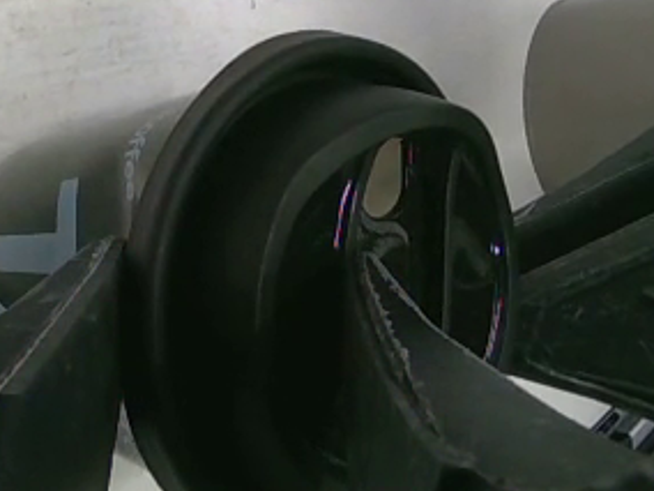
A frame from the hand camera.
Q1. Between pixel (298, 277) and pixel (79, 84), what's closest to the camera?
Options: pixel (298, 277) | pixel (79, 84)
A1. pixel (298, 277)

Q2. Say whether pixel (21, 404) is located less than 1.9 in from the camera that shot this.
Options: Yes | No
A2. No

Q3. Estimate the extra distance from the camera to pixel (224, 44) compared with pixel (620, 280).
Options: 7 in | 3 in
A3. 3 in

